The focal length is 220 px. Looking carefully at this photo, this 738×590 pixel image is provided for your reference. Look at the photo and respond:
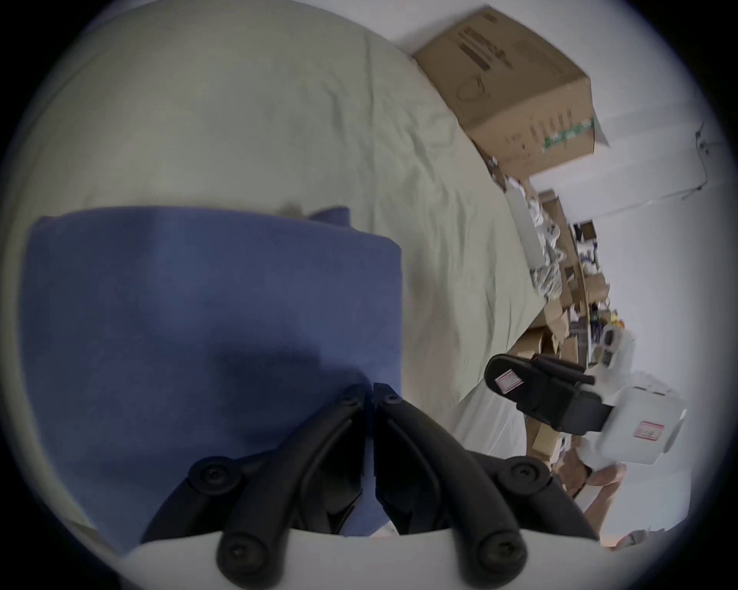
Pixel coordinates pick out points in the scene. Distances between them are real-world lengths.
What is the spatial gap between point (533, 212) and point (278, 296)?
0.80 m

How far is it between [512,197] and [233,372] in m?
0.82

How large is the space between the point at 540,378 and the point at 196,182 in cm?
28.7

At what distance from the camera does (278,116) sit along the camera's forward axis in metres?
0.14

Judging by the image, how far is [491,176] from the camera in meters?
0.53

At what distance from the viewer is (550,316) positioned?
922mm

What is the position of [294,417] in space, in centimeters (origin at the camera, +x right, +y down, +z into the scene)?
(-3.7, 6.1, 9.4)

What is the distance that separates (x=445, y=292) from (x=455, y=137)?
431mm

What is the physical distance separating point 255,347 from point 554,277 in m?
0.95

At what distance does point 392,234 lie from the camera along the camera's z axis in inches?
7.50

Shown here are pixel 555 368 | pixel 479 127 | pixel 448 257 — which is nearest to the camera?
pixel 555 368

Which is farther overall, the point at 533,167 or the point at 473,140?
the point at 533,167

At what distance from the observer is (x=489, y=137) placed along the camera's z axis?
52.1cm

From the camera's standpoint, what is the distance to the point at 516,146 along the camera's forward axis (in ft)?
1.79

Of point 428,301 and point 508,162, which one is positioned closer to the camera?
point 428,301

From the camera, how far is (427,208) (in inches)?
9.40

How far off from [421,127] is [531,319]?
1.766ft

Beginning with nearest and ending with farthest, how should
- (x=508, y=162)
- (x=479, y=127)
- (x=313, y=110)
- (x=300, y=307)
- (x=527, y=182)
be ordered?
1. (x=300, y=307)
2. (x=313, y=110)
3. (x=479, y=127)
4. (x=508, y=162)
5. (x=527, y=182)

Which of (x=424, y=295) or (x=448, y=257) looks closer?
(x=424, y=295)

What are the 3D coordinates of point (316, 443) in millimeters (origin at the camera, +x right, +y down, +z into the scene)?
(-17, 49, 61)

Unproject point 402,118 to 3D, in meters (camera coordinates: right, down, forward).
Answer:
(0.051, -0.278, 0.264)

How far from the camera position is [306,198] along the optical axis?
5.69 inches

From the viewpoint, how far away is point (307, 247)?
0.11 metres
